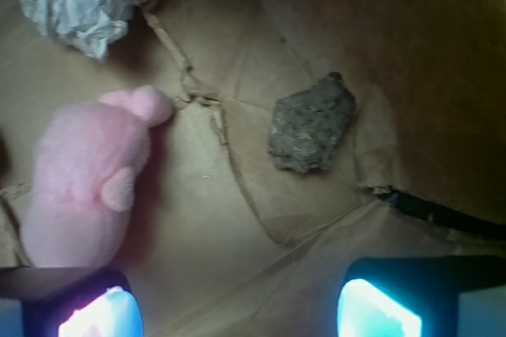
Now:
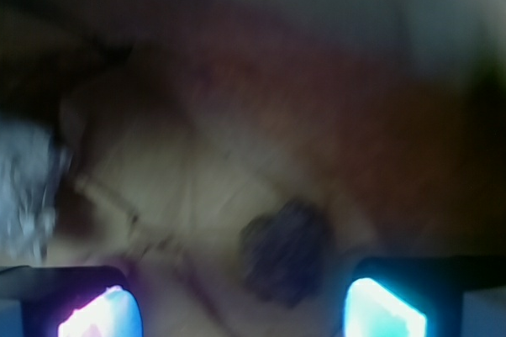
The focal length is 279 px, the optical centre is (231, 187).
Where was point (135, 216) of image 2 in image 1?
[190, 66]
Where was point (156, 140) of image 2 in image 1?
[225, 9]
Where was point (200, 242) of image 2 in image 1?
[238, 107]
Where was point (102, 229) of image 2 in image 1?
[157, 70]
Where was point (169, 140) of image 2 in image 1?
[236, 12]
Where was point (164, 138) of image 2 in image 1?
[232, 9]
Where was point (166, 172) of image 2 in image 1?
[225, 39]
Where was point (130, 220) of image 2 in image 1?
[186, 67]
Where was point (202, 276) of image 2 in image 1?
[231, 136]
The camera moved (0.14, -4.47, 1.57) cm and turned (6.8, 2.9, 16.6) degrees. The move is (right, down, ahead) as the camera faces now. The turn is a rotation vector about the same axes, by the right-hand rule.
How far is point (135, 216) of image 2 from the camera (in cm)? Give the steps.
Match in image 1: (190, 66)
Lens distortion: small
With the camera's turn undone = (190, 66) rotated by (-6.8, -2.9, -16.6) degrees = (150, 120)
Shift in y = 120 - 216 = -96 px
Pixels from centre = 120 - 187 = -67 px
Depth = (focal length * move down - pixels from centre * move ahead) / shift = (279 * (-4.47) - (-67) * 1.57) / (-96) = (-1247.13 - (-105.19)) / (-96) = -1141.94 / (-96) = 11.9 cm
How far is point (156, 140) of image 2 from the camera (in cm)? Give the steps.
Match in image 1: (225, 9)
Lens distortion: too large to triangulate
Depth ≈ 12.4 cm
